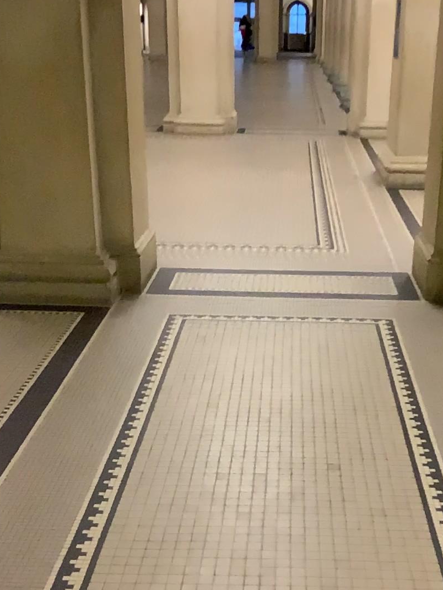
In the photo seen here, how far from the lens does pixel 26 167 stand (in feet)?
16.0

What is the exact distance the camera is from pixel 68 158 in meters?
4.95

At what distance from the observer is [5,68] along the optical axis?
4.74 m

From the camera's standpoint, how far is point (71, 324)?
464 cm

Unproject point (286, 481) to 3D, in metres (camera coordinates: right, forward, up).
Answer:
(0.23, 3.01, -0.65)

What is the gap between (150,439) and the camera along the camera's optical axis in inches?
131

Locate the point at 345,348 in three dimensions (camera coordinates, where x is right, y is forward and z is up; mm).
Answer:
(600, 4237, -263)

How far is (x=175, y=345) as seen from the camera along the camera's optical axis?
4.31m

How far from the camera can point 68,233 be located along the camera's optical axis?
505 centimetres

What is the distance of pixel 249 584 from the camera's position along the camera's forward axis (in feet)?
7.98

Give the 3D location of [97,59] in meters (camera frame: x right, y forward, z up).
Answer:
(-0.67, 4.90, 1.26)

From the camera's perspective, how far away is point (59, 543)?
265cm
